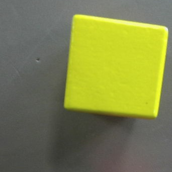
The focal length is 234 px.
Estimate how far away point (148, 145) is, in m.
0.174
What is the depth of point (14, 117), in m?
0.166
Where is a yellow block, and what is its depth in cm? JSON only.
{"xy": [115, 66], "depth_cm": 11.8}
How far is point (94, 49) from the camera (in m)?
0.117
